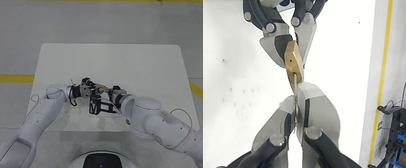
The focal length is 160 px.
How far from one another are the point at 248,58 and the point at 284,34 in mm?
145

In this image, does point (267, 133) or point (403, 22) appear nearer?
point (267, 133)

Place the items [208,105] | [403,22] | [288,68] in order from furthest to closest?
1. [403,22]
2. [208,105]
3. [288,68]

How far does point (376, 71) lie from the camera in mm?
2037

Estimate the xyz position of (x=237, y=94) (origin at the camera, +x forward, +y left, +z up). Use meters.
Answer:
(0.281, 0.123, -0.019)

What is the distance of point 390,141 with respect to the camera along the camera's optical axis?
93.27 inches

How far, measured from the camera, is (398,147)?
92.67 inches

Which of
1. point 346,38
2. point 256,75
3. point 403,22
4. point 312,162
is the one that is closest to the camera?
point 312,162

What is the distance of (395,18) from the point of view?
211.9 cm

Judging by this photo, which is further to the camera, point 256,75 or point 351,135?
point 351,135

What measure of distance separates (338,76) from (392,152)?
93.89 inches

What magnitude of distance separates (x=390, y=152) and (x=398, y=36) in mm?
1624

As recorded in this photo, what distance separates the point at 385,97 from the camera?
2.332m

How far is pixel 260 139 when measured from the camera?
85 mm

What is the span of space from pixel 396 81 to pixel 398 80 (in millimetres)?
29

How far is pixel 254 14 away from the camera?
0.489 feet

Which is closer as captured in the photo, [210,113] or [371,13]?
[210,113]

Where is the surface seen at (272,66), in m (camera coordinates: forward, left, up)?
(0.315, 0.063, 0.033)

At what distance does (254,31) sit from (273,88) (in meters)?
0.115

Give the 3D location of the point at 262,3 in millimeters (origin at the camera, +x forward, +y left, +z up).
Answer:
(149, 38, 76)

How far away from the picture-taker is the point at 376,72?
203.9cm

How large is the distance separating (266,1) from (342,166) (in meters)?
0.150

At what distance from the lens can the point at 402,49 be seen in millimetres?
2408
